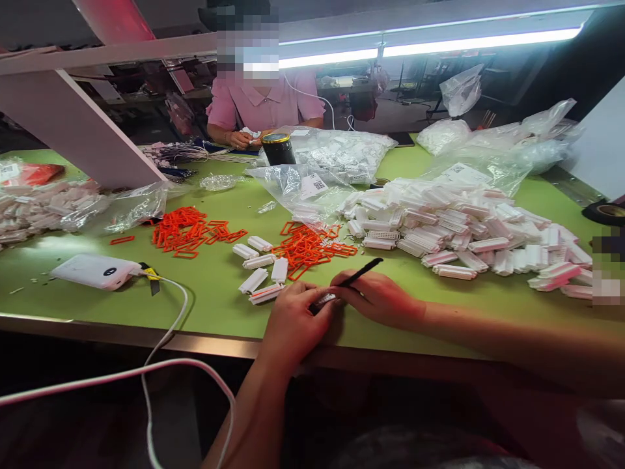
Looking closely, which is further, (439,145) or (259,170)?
(439,145)

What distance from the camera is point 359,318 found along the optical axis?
0.293 meters

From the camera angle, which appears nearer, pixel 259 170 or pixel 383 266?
pixel 383 266

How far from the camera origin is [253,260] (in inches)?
15.05

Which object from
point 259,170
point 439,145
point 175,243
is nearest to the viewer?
point 259,170

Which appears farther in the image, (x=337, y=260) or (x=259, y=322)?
(x=337, y=260)

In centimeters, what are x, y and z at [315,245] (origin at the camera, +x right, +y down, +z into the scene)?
(0.5, 2.7, 40.3)

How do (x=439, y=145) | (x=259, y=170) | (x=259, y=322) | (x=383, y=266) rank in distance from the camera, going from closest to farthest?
(x=259, y=322), (x=383, y=266), (x=259, y=170), (x=439, y=145)

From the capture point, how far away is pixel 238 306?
337 mm

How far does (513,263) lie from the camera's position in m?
0.315

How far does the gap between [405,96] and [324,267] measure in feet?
17.247

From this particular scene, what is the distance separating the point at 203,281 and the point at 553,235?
590 mm

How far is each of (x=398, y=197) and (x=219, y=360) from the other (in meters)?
0.448

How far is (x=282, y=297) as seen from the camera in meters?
0.286

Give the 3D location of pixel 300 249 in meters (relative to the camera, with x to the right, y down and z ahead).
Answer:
(-0.022, 0.036, 0.398)

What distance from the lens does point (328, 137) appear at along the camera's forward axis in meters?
0.649

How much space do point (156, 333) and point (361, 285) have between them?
1.106ft

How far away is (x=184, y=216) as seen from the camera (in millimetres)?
518

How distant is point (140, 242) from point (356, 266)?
1.554 feet

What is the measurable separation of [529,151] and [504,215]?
28.9cm

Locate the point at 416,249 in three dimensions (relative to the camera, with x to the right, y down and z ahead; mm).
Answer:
(179, 33, 357)

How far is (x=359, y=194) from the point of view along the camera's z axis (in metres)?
0.465

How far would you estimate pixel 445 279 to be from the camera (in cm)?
32.6
